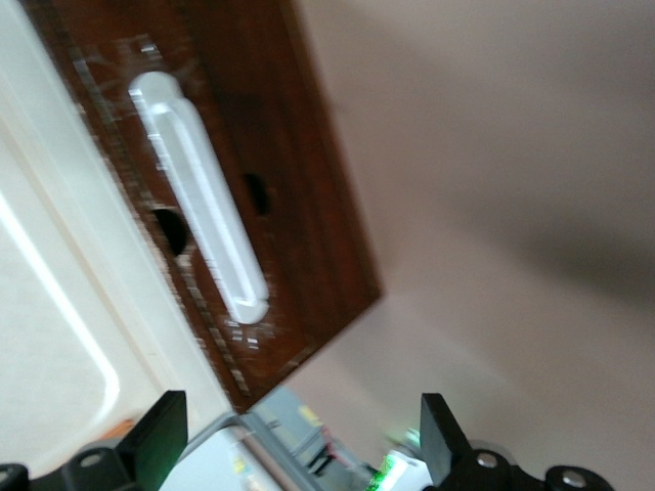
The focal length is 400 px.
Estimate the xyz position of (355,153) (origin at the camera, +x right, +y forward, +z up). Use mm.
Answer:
(23, 362, 88)

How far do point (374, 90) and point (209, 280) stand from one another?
20.3cm

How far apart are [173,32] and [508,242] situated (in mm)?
293

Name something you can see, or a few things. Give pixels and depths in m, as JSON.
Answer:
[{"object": "white bar handle", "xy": [200, 195], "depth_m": 0.301}]

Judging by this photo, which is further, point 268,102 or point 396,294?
point 396,294

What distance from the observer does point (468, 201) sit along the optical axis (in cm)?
30.6

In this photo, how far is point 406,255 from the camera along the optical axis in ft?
1.262

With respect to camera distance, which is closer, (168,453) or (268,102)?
(168,453)

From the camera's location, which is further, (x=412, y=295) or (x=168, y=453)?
(x=412, y=295)

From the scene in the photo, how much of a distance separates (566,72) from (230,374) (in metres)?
0.323

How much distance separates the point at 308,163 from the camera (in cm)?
37.9

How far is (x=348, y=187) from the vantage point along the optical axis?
0.390 meters

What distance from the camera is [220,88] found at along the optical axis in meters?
0.314

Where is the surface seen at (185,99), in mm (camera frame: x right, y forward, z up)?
(-108, 294, 113)

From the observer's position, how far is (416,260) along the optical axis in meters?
0.380

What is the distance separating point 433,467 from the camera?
0.424 ft

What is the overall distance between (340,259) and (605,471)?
300mm

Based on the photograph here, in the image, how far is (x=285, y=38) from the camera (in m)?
0.348
